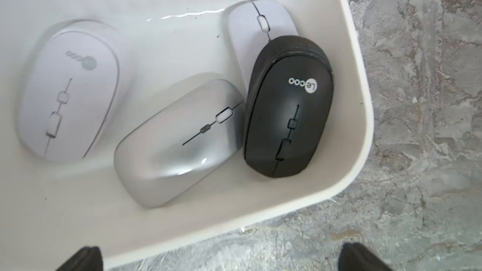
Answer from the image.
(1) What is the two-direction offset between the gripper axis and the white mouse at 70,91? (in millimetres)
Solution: left 103, then up 22
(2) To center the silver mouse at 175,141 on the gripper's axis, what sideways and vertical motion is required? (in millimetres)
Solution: left 36, then down 22
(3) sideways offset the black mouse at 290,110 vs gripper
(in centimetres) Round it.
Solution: right 5
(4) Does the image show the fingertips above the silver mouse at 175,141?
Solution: no
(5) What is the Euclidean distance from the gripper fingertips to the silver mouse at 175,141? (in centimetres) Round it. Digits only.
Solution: 11
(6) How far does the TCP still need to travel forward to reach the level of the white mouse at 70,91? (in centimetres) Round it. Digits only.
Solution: 10
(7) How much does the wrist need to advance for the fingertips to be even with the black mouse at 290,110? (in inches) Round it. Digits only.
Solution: 3
